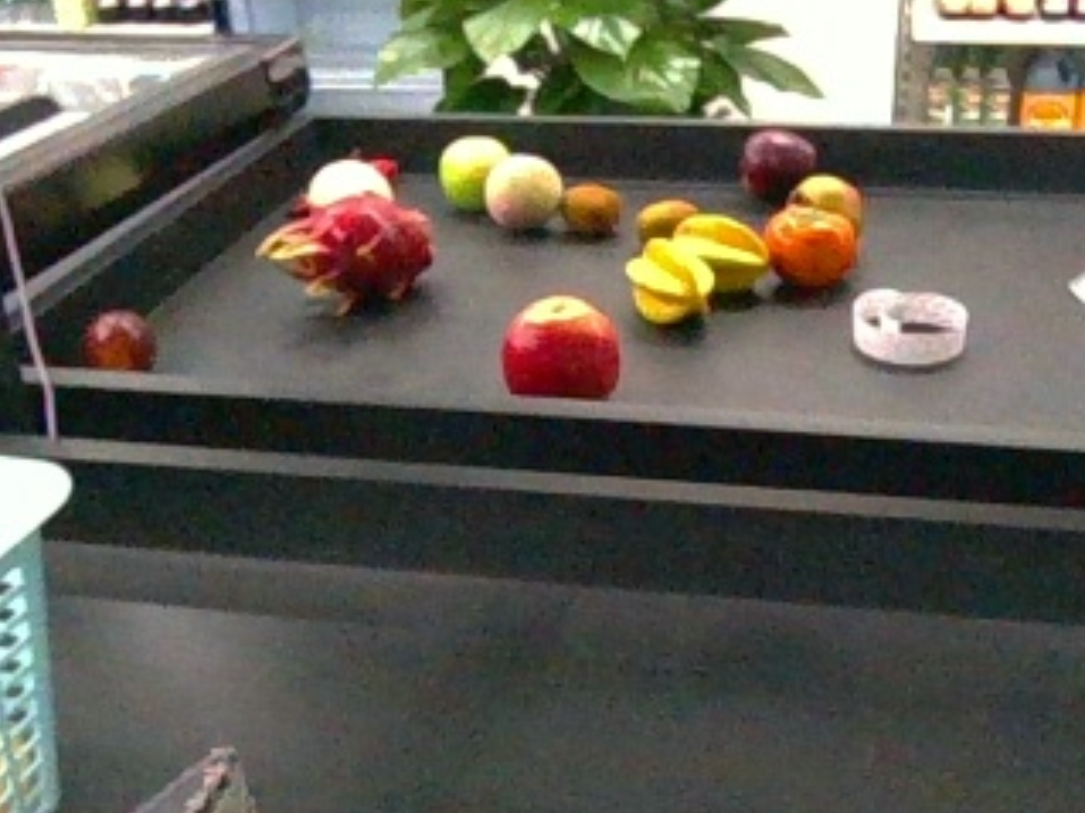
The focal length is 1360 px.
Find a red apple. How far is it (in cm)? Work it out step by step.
Position in the image: (562, 341)
Edge pixels: (505, 346), (617, 346)
Size in pixels = 617 - 505 = 112 px
Physical size: about 8.7 cm
Depth = focal length * physical size / size in pixels = 1360 * 8.7 / 112 = 105.6 cm
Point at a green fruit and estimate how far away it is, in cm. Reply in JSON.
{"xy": [464, 164], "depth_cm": 146.5}
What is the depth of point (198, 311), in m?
1.25
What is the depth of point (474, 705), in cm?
76.3
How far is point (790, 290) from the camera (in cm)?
127.3
